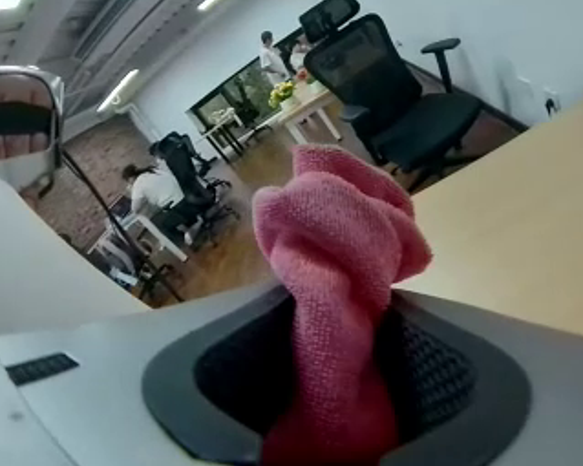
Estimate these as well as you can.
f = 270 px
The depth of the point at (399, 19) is 1884 mm.
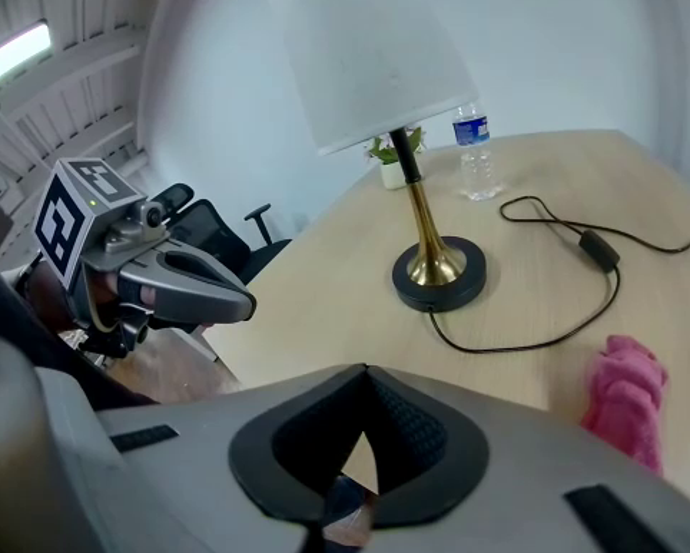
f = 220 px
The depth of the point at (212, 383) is 1445 mm.
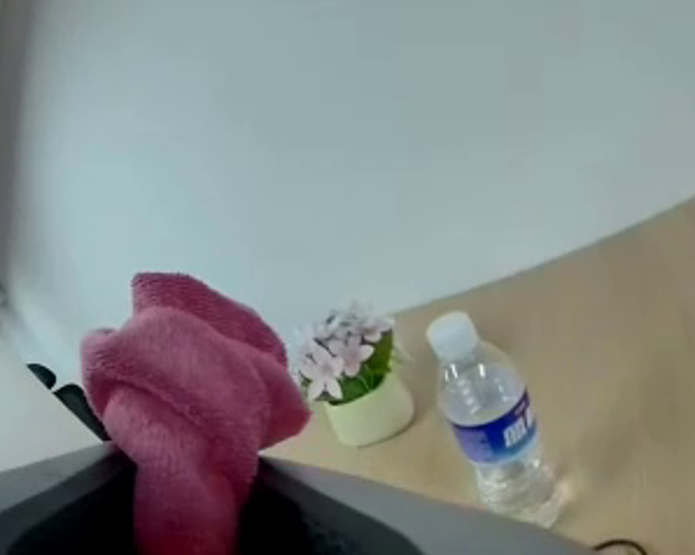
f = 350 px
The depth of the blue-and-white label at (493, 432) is 253 mm.
